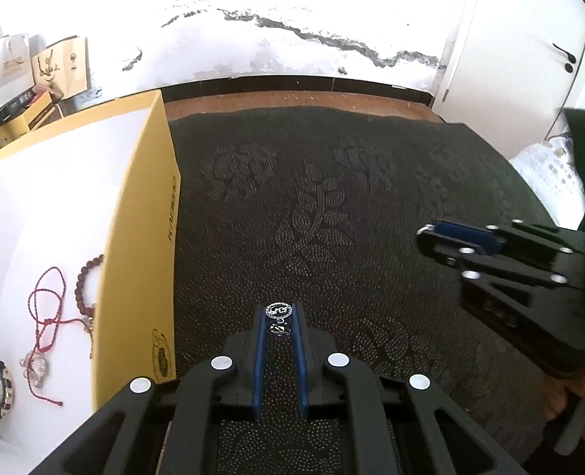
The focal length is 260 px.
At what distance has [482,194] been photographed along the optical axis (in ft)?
1.076

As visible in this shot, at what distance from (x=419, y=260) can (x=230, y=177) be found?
0.708 ft

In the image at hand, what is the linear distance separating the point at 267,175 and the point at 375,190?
125 mm

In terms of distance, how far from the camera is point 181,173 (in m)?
0.274

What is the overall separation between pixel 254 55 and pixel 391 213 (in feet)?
4.525

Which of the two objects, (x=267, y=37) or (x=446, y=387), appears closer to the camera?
(x=446, y=387)

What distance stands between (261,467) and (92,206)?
29.8 centimetres

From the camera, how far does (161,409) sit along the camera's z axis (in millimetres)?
59

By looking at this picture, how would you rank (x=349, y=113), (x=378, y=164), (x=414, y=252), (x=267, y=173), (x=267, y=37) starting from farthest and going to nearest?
(x=267, y=37)
(x=349, y=113)
(x=378, y=164)
(x=267, y=173)
(x=414, y=252)

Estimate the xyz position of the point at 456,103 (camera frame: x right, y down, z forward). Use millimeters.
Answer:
(1132, -914, 1361)

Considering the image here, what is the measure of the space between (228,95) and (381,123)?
1.235 meters

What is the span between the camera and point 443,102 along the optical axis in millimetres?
1461

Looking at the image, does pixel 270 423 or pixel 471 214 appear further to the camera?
pixel 471 214

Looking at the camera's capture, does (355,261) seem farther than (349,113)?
No

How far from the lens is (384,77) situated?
4.703ft

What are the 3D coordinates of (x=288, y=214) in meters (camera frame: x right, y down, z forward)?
(-0.004, -0.022, 0.253)

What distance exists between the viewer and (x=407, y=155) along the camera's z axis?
13.69 inches

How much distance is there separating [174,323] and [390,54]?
1827mm

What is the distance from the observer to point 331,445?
0.454ft

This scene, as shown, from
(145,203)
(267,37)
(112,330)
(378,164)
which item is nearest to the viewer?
(112,330)

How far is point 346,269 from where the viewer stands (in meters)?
0.225

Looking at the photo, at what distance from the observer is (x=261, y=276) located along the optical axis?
0.212 metres

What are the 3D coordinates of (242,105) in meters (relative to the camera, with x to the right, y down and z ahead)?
(-0.254, -0.705, 1.253)
